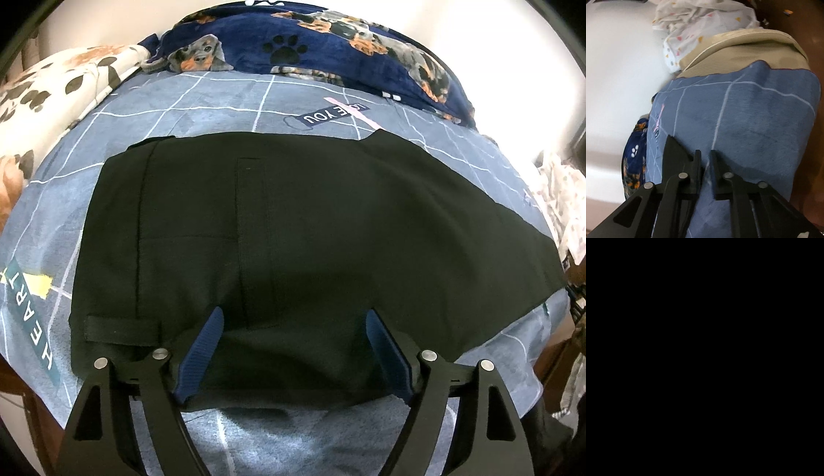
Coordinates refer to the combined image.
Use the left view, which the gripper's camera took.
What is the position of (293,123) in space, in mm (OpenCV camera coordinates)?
(-1, -144, 233)

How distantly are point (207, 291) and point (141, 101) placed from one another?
0.323m

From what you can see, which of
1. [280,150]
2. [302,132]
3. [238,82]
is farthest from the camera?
[238,82]

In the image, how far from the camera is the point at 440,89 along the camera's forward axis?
1.111 ft

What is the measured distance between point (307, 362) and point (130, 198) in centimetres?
14.3

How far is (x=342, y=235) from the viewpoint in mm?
135

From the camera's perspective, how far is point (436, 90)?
340mm

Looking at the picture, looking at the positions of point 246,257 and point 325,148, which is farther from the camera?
point 325,148

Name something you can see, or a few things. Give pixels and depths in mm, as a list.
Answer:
- black pants (293,227): 131 mm
- bed (220,99): 244 mm

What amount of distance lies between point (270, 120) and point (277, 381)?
25.1cm

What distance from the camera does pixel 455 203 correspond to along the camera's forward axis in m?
0.174

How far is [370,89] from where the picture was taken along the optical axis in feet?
1.129

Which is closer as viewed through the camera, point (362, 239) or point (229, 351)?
point (229, 351)

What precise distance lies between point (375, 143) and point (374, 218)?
0.106m

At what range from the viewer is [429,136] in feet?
0.992

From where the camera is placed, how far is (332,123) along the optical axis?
0.248m

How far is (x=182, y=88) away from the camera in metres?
0.256

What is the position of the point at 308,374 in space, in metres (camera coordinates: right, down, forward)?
(0.007, 0.061, 0.097)
